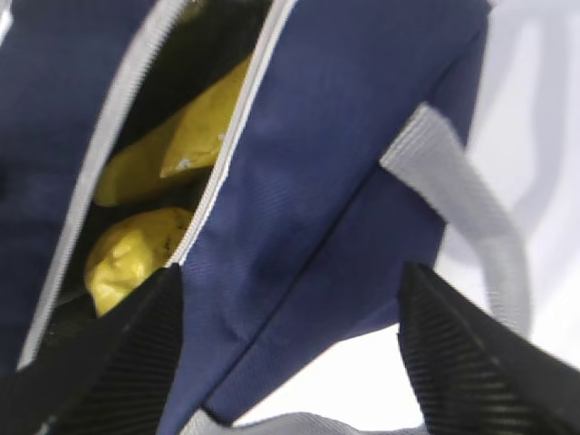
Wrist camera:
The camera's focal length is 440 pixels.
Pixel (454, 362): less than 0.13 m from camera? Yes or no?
Yes.
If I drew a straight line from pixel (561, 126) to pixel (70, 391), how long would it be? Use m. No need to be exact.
Roughly 0.26 m.
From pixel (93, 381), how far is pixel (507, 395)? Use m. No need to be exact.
Roughly 0.06 m.
